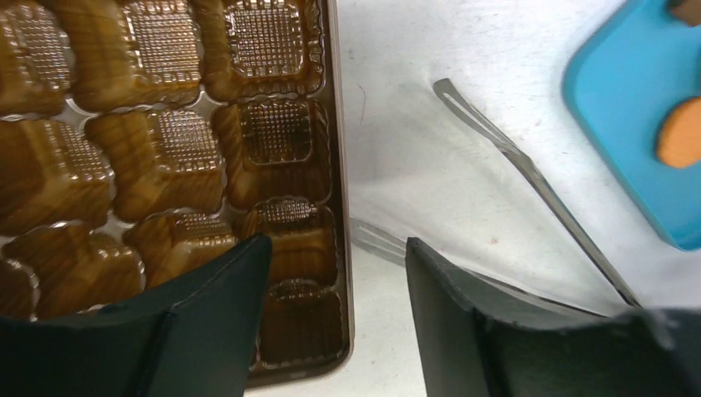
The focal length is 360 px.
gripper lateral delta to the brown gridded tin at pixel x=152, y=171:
Left: 0.090 metres
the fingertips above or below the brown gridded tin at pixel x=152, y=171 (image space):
Below
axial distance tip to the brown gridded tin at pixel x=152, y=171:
0.038 metres
